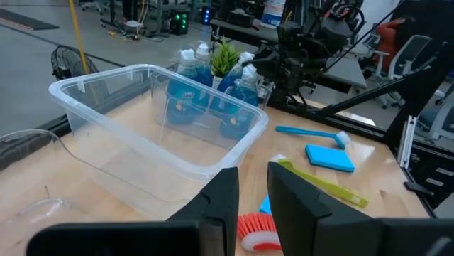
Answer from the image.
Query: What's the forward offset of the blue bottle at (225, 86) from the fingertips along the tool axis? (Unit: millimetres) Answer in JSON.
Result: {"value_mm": 416}
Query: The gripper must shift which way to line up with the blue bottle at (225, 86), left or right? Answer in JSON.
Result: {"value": "left"}
